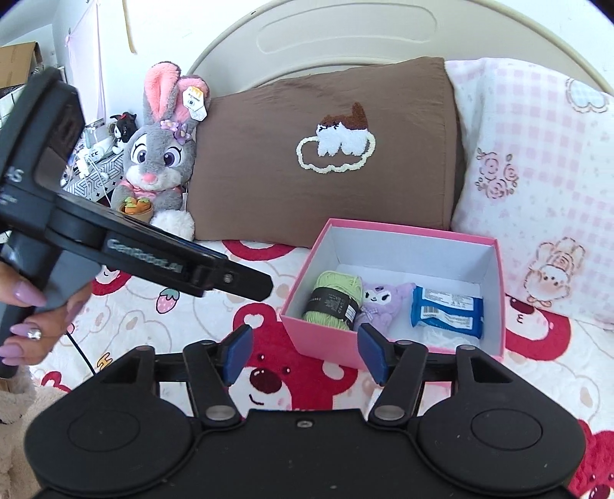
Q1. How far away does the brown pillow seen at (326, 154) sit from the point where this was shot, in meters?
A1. It's 0.465m away.

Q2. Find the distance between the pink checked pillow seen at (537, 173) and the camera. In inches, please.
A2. About 11.4in.

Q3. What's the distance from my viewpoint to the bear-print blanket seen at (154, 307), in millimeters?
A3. Depth: 565mm.

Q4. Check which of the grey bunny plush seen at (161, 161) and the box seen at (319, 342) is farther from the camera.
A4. The grey bunny plush is the farther one.

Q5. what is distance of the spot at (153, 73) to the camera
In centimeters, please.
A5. It's about 49.5cm away.

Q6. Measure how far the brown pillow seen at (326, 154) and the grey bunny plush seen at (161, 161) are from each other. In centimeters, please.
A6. Approximately 41.4cm.

